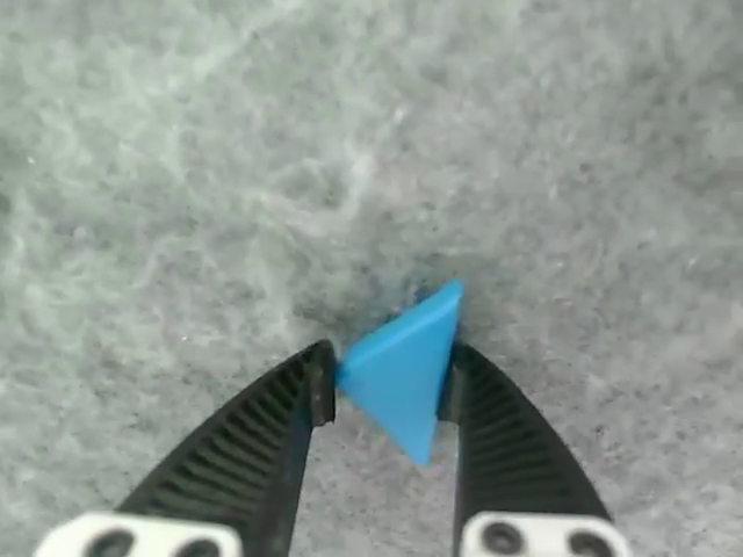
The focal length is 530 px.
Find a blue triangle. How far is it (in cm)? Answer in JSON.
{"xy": [401, 373], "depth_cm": 11.2}
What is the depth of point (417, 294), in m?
0.114
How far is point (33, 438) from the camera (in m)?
0.134
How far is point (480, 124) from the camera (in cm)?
9.8
